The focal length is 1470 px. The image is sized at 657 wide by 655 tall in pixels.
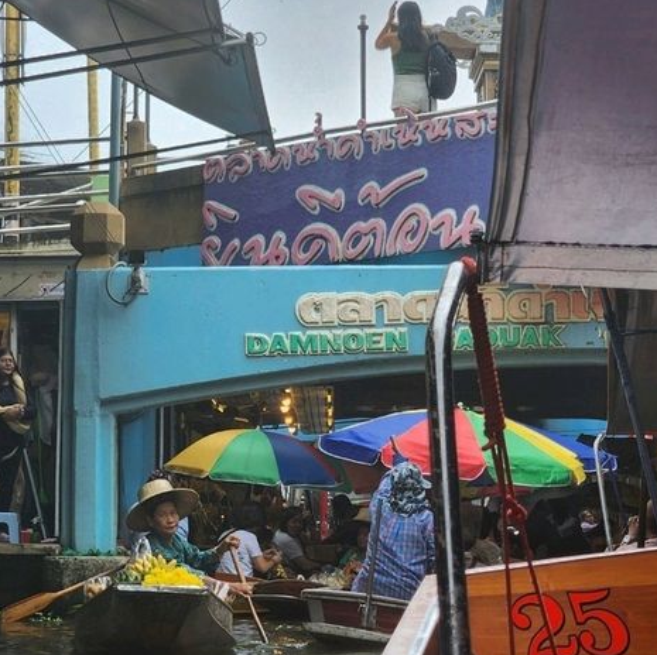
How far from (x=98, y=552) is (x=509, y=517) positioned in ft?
43.2

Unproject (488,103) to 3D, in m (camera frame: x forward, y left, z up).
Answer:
(17.63, -1.92, 2.69)

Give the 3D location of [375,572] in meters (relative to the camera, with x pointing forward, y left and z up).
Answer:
(12.72, -0.40, -2.13)

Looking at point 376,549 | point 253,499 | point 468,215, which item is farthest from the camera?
point 253,499

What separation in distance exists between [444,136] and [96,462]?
547 centimetres

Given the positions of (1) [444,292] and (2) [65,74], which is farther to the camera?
(2) [65,74]

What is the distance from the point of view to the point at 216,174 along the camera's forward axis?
60.0ft

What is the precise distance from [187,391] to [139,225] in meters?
3.74

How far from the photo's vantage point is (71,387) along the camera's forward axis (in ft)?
54.0

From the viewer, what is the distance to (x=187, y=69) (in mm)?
11917

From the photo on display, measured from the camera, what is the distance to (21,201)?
1876 centimetres

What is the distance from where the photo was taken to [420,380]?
20591 millimetres

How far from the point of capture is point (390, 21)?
20.5m

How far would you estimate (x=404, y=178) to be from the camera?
17.3 m

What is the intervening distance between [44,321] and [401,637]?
49.6 feet

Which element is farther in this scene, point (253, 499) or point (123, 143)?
point (253, 499)

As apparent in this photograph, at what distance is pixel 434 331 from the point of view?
9.18 feet

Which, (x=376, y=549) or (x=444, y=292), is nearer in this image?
(x=444, y=292)

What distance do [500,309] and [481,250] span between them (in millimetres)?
13131

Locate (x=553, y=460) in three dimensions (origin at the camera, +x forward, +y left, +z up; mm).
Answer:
(14967, -2291, -1362)

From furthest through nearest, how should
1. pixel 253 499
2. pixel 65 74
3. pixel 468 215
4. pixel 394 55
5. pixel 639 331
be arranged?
pixel 253 499 > pixel 394 55 > pixel 468 215 > pixel 65 74 > pixel 639 331

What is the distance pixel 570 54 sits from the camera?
327 cm

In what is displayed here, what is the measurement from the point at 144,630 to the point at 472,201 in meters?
7.35
